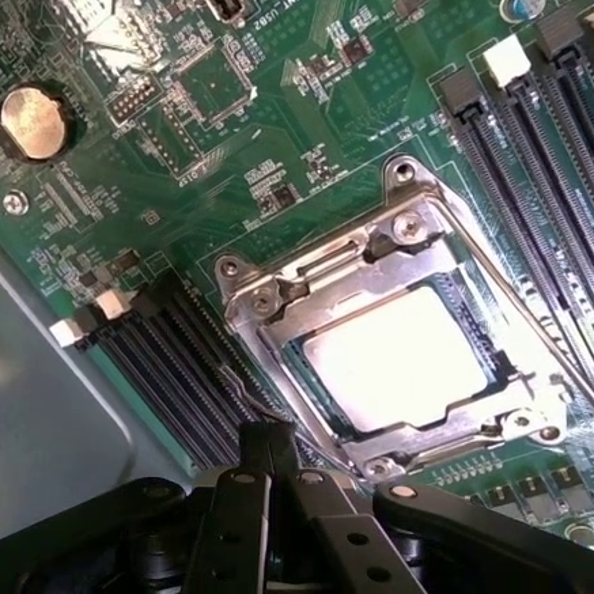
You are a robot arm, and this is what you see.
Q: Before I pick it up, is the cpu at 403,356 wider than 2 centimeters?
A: yes
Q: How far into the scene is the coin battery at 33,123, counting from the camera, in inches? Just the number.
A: 5.9
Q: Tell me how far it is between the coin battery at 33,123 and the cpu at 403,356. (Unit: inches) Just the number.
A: 4.9
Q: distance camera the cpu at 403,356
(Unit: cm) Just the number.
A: 15.4
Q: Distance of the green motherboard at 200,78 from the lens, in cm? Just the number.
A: 14.1
